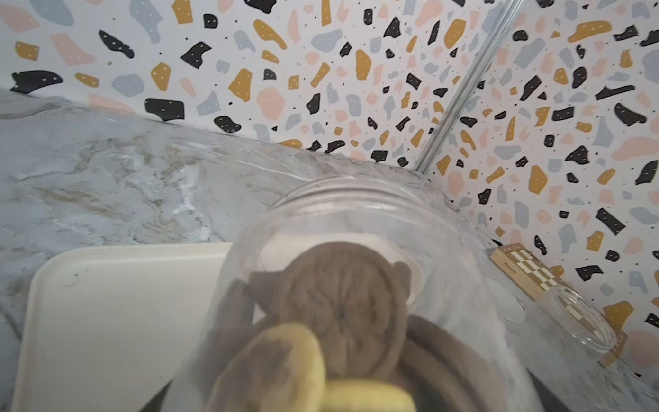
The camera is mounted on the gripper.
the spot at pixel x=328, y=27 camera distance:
57.5 centimetres
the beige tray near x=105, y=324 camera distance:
24.4 centimetres
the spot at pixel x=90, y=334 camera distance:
23.5 centimetres
